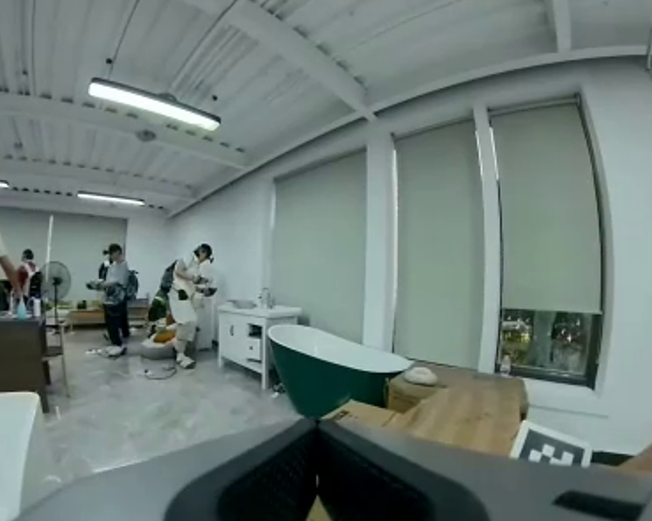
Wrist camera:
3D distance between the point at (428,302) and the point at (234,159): 3.03 metres
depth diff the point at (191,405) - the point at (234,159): -1.54 metres
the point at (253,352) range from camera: 2.67 metres
